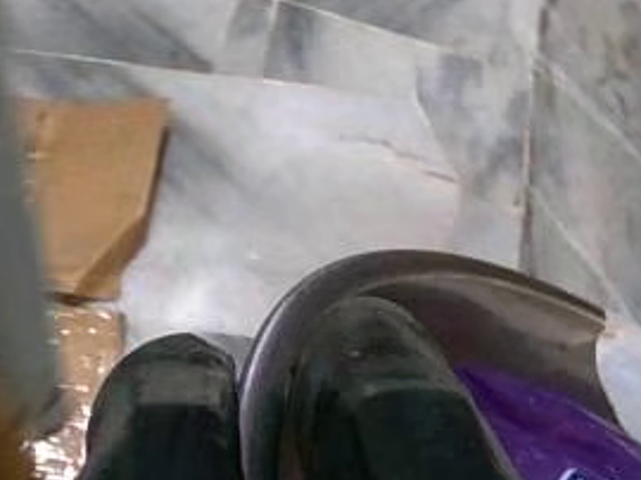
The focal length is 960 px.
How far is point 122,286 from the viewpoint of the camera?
88.1 cm

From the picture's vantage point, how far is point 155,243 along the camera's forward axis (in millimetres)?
914

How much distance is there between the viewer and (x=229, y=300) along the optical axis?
90.2 cm

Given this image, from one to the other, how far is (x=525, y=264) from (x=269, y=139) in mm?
286

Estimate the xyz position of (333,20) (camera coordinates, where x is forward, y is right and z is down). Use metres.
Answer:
(1.104, 0.011, -0.244)

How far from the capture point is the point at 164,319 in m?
0.877

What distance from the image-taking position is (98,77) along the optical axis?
3.264 feet

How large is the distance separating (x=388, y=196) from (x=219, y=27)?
0.879 feet

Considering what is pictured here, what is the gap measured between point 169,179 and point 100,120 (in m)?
0.091

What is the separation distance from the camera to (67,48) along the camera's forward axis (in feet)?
3.303

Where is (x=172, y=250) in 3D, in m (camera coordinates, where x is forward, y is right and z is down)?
(0.916, -0.143, 0.011)

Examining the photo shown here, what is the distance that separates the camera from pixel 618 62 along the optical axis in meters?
1.156

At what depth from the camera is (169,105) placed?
99.5cm

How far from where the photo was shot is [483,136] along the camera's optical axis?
1061 millimetres

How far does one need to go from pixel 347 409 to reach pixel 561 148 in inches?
40.55

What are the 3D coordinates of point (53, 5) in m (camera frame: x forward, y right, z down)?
(1.031, -0.290, -0.253)
